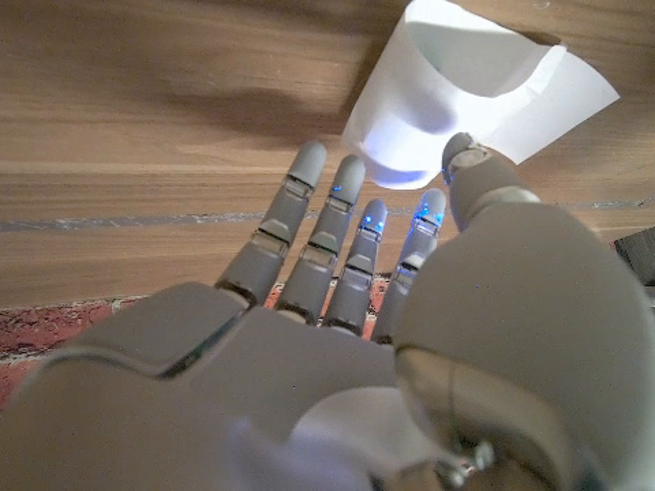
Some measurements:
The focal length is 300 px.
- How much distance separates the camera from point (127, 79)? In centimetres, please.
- 16.0 centimetres.
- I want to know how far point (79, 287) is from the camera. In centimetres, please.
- 44.0 centimetres.
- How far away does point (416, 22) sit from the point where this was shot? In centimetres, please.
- 13.9 centimetres.
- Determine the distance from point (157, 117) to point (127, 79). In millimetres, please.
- 24 millimetres.
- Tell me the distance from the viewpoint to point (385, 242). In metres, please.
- 0.429 metres.
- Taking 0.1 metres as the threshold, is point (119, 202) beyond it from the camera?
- Yes.
